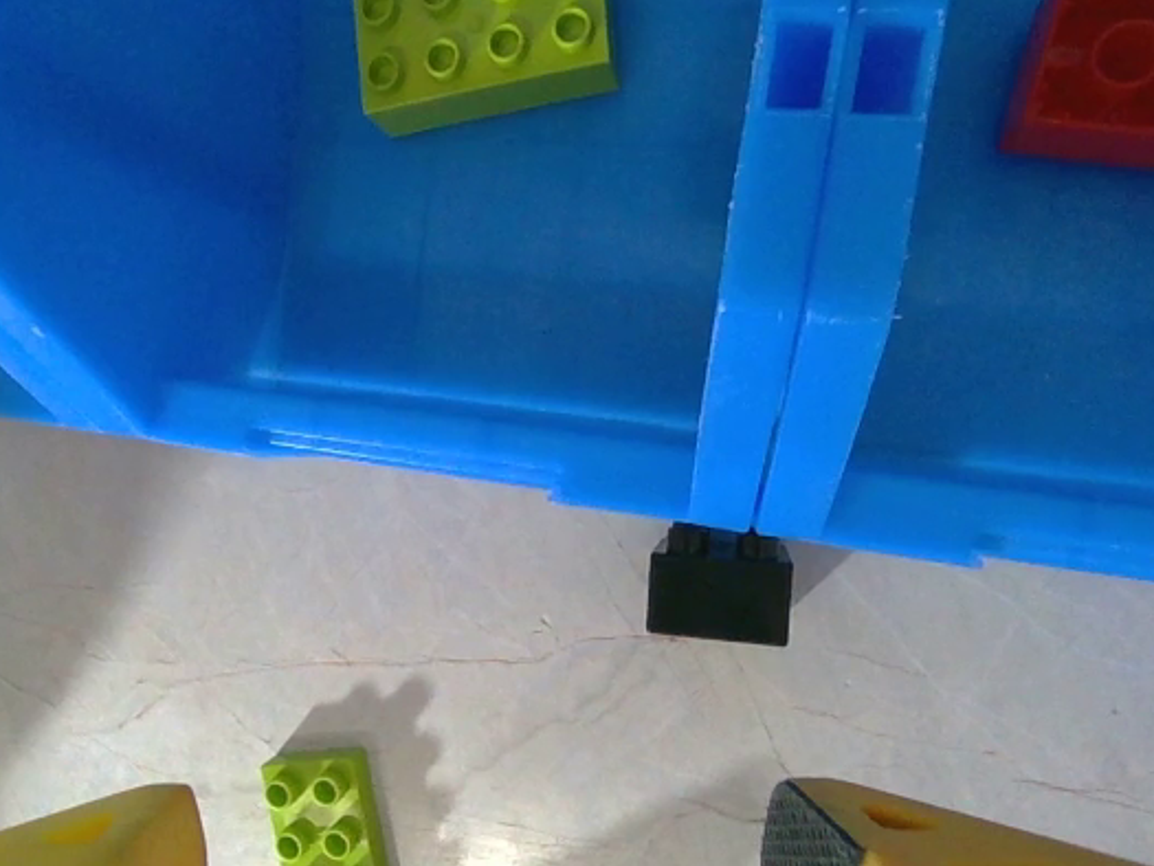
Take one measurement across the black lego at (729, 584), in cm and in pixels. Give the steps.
Physical size ≈ 3.2 cm
Edges: (648, 576), (793, 591)
Size in the image = √((793 − 648)² + (591 − 576)²) = 146 px
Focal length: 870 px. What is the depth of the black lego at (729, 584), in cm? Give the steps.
Depth = focal length × physical size ÷ size in the image = 870 × 3.2 ÷ 146 = 19.1 cm
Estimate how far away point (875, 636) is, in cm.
21.6
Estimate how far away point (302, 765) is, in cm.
25.7
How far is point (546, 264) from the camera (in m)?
0.23
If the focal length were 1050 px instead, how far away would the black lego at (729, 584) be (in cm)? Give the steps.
Depth = focal length × physical size ÷ size in the image = 1050 × 3.2 ÷ 146 = 23.0 cm
